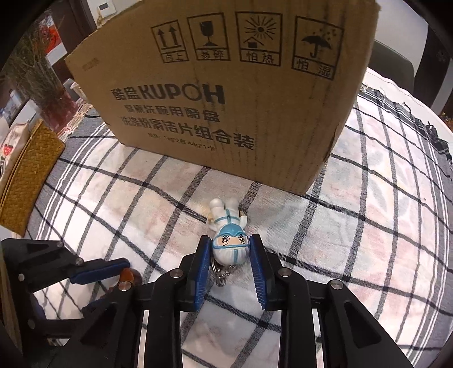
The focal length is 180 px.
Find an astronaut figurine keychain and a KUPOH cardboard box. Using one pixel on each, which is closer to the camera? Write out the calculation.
Astronaut figurine keychain: at (225, 220), depth ≈ 12.2 cm
KUPOH cardboard box: at (247, 88), depth ≈ 7.1 cm
Compare the depths: 7.1 < 12.2
Closer to the camera: KUPOH cardboard box
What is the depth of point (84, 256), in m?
0.14
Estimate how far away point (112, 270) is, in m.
0.12
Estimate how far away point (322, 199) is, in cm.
14.1
